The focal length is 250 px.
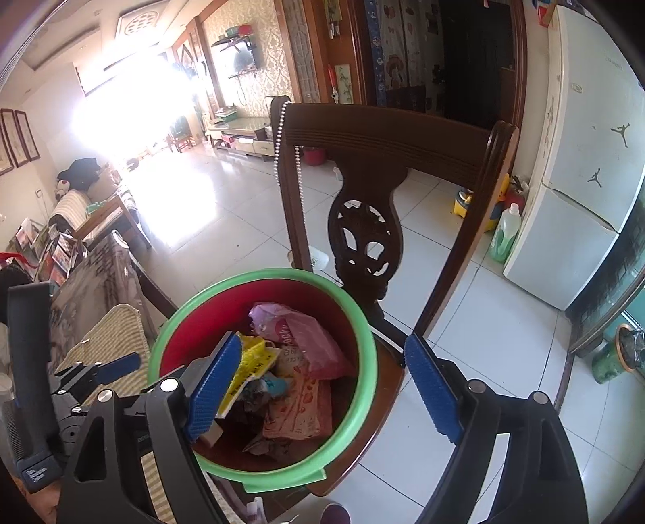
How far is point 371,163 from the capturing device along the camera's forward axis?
36.4 cm

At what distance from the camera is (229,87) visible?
267.9 centimetres

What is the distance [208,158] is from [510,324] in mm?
3982

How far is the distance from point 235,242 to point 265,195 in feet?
1.964

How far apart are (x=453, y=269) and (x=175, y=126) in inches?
208.66

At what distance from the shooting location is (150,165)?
3.754 metres

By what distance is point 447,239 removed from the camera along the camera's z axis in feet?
4.595

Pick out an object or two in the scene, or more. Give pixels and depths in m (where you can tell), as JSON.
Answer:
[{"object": "dark carved wooden chair", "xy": [387, 161], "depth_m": 0.344}, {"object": "pale pink printed wrapper", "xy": [298, 407], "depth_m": 0.262}, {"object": "pink plastic bag", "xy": [306, 335], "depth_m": 0.304}, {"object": "white refrigerator", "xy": [581, 181]}]

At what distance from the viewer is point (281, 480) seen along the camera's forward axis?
153 millimetres

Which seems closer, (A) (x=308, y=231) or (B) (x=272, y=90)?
(A) (x=308, y=231)

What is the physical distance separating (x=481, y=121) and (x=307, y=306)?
3.588 metres

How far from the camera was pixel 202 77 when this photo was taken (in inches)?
109.77

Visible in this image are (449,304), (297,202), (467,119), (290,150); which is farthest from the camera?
(467,119)

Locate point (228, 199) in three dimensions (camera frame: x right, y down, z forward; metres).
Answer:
(-0.874, -0.672, 2.130)

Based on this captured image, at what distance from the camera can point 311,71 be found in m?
1.689

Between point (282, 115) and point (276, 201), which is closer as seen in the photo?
point (282, 115)

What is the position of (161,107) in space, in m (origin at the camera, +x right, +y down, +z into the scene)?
(-3.173, -3.229, 3.280)

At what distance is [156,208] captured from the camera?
2403 millimetres
